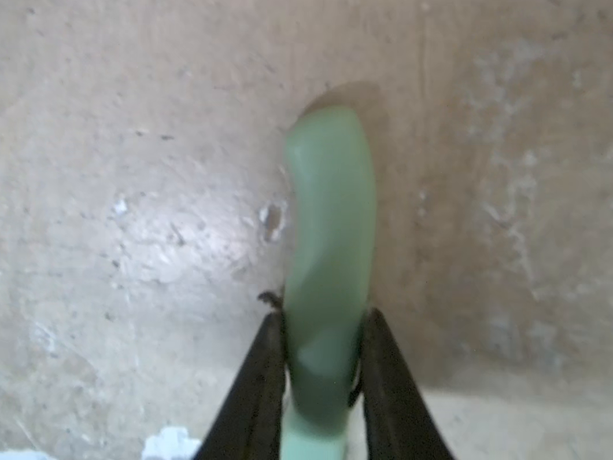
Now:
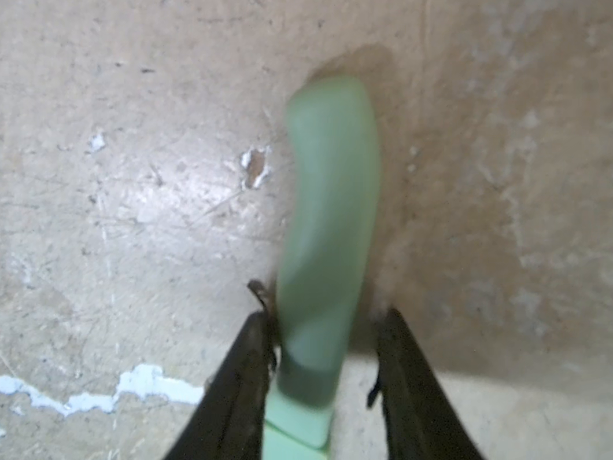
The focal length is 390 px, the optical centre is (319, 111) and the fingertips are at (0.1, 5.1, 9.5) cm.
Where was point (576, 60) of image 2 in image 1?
[565, 102]
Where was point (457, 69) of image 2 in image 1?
[457, 117]
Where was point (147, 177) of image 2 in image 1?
[169, 238]
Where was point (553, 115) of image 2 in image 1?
[550, 153]
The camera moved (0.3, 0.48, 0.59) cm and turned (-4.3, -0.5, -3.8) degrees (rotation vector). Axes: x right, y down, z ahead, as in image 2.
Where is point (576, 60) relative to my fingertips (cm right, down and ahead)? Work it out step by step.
Same point in image 1: (565, 102)
Lens distortion: small, but non-square pixels can throw off triangulation
Depth by eye: about 7.6 cm
Right of the camera = (x - centre x) * depth / focal length = (576 - 319) * 7.6 / 390 = 5.0 cm
Down from the camera = (y - centre y) * depth / focal length = (60 - 111) * 7.6 / 390 = -1.0 cm
Offset = (right, down, depth) - fingertips = (5.0, -1.0, 7.6) - (0.1, 5.1, 9.5) = (4.9, -6.1, -1.9) cm
Would the fingertips close on that exact spot? no
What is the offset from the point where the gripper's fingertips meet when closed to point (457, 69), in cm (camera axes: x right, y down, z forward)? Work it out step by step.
Same point in image 1: (457, 117)
Lens distortion: small, but non-square pixels can throw off triangulation
Depth by eye: about 7.9 cm
Right of the camera = (x - centre x) * depth / focal length = (457 - 319) * 7.9 / 390 = 2.8 cm
Down from the camera = (y - centre y) * depth / focal length = (69 - 111) * 7.9 / 390 = -0.9 cm
Offset = (right, down, depth) - fingertips = (2.8, -0.9, 7.9) - (0.1, 5.1, 9.5) = (2.7, -6.0, -1.6) cm
Would the fingertips close on that exact spot? no
